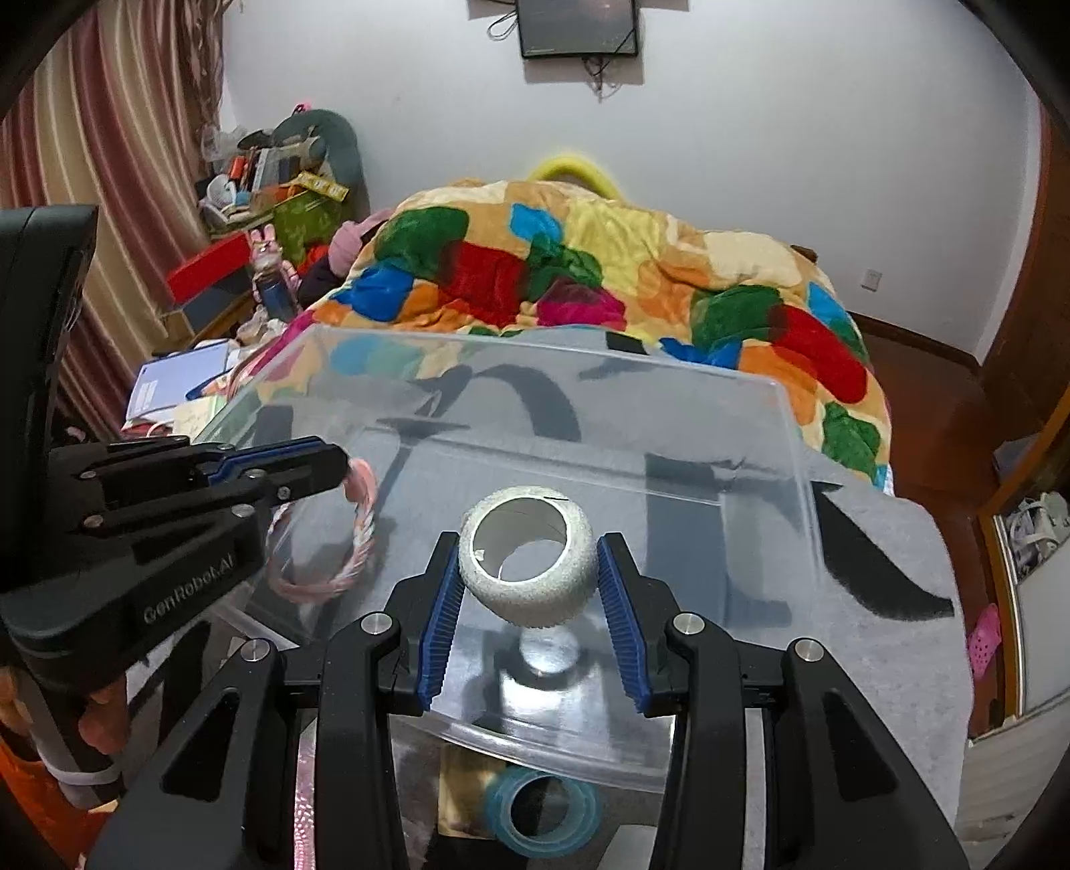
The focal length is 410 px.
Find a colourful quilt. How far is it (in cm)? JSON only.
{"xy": [507, 257], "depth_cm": 60.1}
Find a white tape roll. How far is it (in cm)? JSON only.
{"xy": [514, 518], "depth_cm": 11.9}
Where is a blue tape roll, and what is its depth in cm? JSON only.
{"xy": [499, 792], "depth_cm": 9.8}
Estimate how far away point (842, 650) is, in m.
0.133
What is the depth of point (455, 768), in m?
0.114
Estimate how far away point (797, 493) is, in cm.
11.9
